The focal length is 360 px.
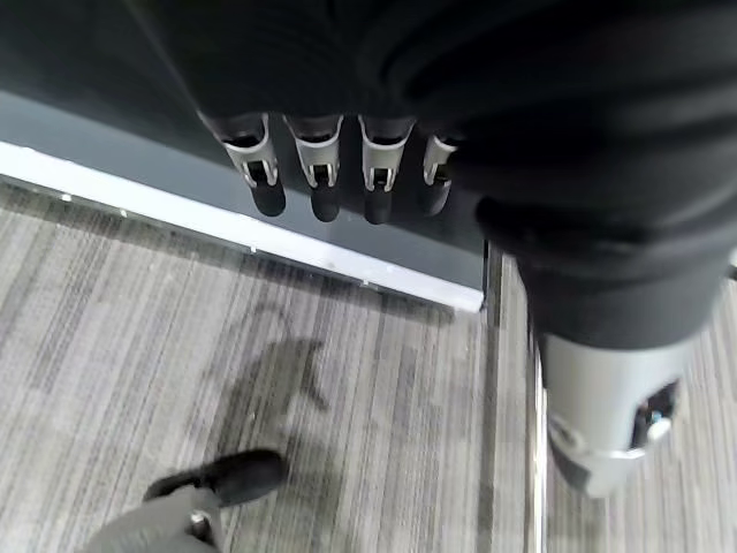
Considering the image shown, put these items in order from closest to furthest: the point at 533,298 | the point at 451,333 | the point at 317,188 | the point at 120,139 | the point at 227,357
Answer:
the point at 533,298
the point at 317,188
the point at 120,139
the point at 227,357
the point at 451,333

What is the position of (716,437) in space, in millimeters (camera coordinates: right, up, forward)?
(794, -327, 827)

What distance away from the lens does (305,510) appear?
1.770ft

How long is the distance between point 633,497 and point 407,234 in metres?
0.71

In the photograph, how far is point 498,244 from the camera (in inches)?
2.61

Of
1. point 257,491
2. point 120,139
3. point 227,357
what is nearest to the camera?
point 120,139

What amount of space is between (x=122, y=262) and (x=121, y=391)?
19.7cm

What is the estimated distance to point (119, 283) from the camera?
1.803ft

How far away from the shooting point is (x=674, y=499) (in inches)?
29.33

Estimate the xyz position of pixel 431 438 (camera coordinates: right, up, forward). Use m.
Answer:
(0.098, -0.249, 0.630)

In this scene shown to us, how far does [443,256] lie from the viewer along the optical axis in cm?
55.8

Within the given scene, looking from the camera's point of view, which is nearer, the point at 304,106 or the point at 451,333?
the point at 304,106

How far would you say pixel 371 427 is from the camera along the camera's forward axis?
604 mm

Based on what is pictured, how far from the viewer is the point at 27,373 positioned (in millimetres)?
482

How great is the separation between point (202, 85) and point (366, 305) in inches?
23.43

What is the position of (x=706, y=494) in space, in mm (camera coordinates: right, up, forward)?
(722, -433, 772)

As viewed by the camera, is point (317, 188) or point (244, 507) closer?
point (317, 188)

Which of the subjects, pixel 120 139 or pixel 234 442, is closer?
pixel 120 139

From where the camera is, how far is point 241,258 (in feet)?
2.03

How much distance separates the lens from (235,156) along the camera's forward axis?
12.4 cm

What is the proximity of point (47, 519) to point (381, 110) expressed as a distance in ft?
2.10

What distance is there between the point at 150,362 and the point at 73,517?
0.21 m

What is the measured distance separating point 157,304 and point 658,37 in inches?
25.09
